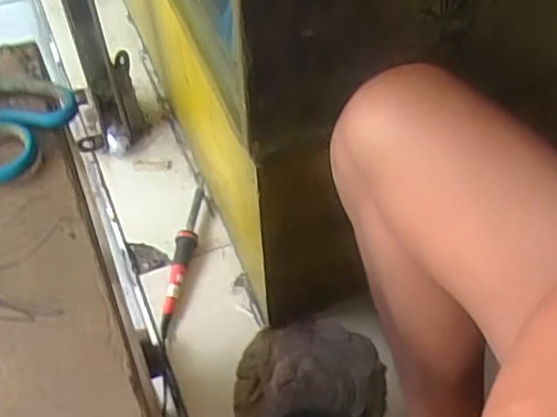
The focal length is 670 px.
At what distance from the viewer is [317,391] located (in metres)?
0.815

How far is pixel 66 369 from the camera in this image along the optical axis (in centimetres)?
31.6

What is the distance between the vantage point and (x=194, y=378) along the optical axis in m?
0.839

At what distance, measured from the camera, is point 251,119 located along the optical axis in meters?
0.550

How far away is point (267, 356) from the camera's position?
33.26 inches

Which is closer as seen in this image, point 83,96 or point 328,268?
point 328,268

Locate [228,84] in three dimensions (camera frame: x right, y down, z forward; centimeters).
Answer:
(-4.6, -11.6, 64.7)

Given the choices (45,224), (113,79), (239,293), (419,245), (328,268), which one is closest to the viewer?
(45,224)

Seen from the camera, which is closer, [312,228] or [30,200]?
[30,200]

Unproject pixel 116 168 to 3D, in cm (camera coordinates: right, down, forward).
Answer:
(-24.8, -6.1, 105.5)

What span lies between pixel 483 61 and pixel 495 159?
0.605ft

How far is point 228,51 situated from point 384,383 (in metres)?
0.439

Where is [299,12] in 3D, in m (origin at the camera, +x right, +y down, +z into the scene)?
(0.015, -0.138, 0.486)

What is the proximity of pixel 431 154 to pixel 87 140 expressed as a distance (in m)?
0.736

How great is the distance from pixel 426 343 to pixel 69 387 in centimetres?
31.5

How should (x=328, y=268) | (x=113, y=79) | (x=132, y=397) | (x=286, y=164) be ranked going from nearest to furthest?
(x=132, y=397) < (x=286, y=164) < (x=328, y=268) < (x=113, y=79)

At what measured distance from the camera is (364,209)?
19.44 inches

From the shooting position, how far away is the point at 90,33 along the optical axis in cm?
97.8

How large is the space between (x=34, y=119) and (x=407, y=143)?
23.0 centimetres

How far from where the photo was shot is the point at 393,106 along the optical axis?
1.448ft

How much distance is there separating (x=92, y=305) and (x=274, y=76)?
0.851 feet

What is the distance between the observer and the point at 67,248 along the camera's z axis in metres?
0.359

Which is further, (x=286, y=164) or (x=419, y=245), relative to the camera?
(x=286, y=164)
